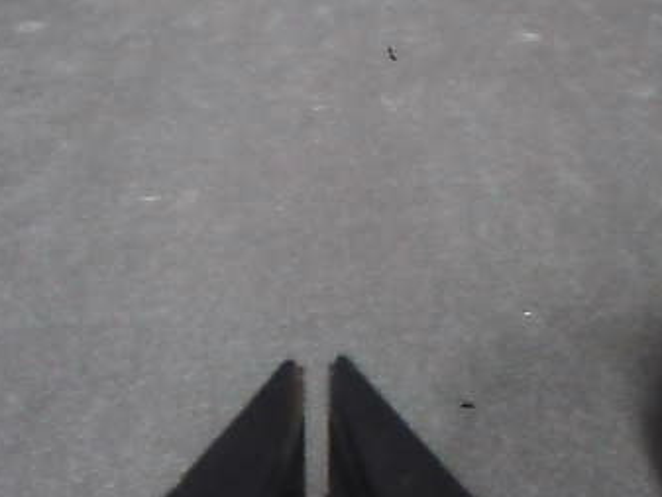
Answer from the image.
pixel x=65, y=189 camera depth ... 380 millimetres
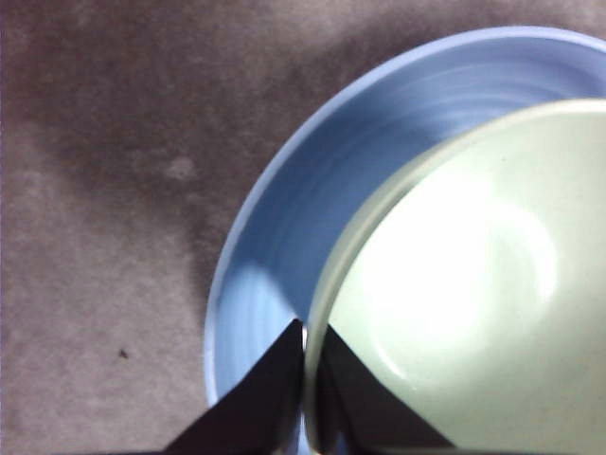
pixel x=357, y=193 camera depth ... 149 millimetres
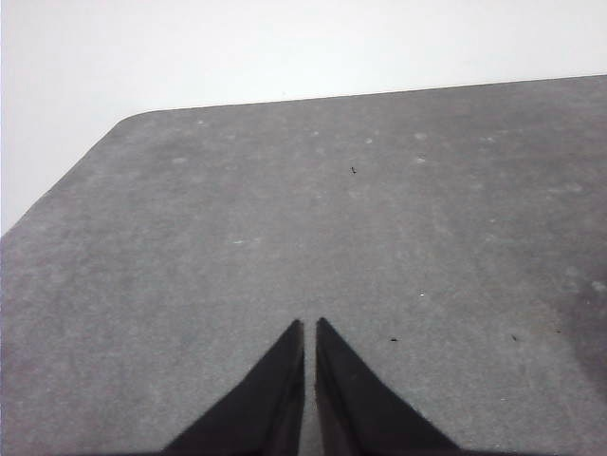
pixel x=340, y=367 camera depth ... 93 millimetres
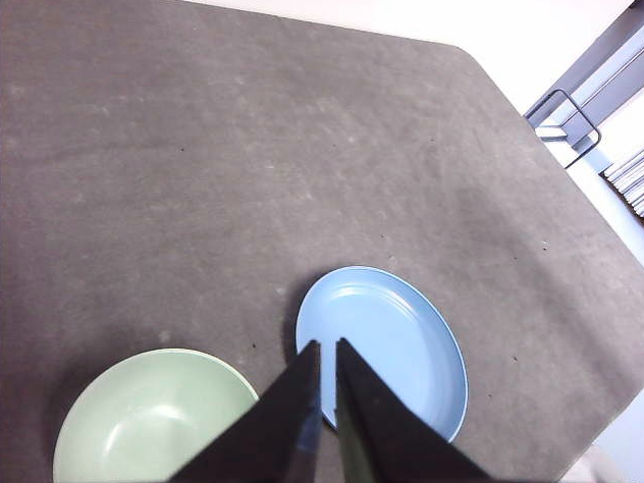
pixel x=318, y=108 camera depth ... 697 millimetres
